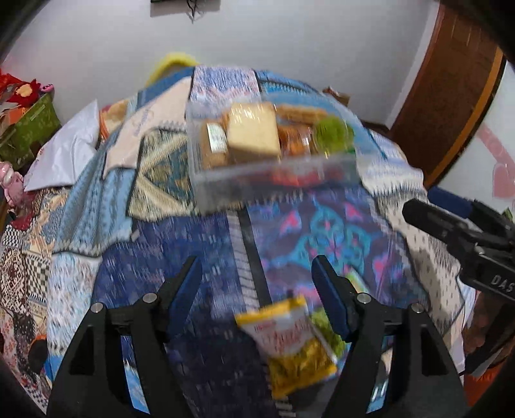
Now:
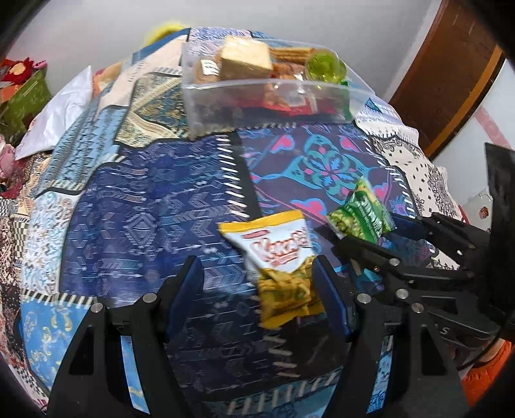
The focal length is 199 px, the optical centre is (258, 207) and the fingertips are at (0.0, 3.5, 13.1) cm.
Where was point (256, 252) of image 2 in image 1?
[266, 343]
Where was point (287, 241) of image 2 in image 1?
[291, 329]
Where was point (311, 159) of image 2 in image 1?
[317, 237]
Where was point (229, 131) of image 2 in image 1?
[238, 206]
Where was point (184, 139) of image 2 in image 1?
[195, 216]
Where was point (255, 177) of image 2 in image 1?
[264, 264]
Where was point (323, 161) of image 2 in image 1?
[328, 238]
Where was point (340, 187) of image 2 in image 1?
[342, 264]
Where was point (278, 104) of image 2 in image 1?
[286, 177]
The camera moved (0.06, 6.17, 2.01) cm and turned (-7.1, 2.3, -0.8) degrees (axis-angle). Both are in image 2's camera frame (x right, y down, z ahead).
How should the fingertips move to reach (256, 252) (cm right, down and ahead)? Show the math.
In image 1: (266, 343)
Lens distortion: too large to triangulate
Depth ≈ 12.1 cm
Right of the camera = (x - centre x) · depth / focal length = (256 - 258) · 12.1 / 199 = -0.1 cm
Down from the camera = (y - centre y) · depth / focal length = (252 - 207) · 12.1 / 199 = 2.7 cm
From the fingertips = (right, down, depth) - fingertips = (-0.1, 2.7, 12.1) - (0.0, 3.5, 13.1) = (-0.1, -0.8, -1.0) cm
Would the fingertips close on that exact spot? yes
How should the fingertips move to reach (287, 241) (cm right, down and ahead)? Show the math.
In image 1: (291, 329)
Lens distortion: too large to triangulate
Depth ≈ 13.2 cm
Right of the camera = (x - centre x) · depth / focal length = (287 - 258) · 13.2 / 199 = 1.9 cm
Down from the camera = (y - centre y) · depth / focal length = (241 - 207) · 13.2 / 199 = 2.3 cm
From the fingertips = (right, down, depth) - fingertips = (1.9, 2.3, 13.2) - (0.0, 3.5, 13.1) = (1.9, -1.2, 0.1) cm
Would the fingertips close on that exact spot? maybe
